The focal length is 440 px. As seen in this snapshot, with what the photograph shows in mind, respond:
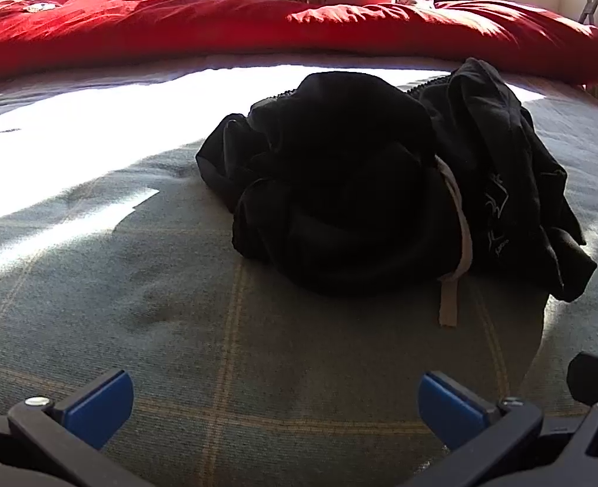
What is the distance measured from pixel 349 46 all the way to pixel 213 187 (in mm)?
576

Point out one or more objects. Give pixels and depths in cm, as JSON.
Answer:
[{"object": "crumpled black garment", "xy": [376, 186], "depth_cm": 28.0}, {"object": "red quilt", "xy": [223, 32], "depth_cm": 77.1}, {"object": "grey-green checked bedspread", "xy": [5, 298], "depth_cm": 26.0}, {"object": "pale flat drawstring", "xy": [449, 298], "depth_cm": 26.9}]

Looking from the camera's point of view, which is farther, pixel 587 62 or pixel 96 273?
pixel 587 62

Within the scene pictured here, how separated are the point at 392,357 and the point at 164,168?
288mm

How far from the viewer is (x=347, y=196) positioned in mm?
282

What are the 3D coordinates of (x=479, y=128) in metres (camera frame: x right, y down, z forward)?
(0.126, -0.081, 0.282)

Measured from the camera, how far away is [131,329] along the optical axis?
0.819 feet

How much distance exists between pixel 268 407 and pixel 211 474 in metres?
0.047

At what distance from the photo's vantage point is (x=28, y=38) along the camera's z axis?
74.7 cm

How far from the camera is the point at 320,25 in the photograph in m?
0.775

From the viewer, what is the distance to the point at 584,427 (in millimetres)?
74

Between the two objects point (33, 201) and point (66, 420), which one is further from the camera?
point (33, 201)

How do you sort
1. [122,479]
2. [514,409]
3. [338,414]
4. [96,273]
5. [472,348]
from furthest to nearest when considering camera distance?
[96,273] > [472,348] > [338,414] > [514,409] > [122,479]

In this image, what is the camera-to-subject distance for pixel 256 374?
0.230 m

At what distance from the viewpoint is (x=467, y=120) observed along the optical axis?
31.4 cm

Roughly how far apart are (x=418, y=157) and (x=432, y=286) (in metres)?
0.089

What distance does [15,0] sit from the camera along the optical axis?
98.5 cm

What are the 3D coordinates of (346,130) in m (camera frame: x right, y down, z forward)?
(0.034, -0.080, 0.302)
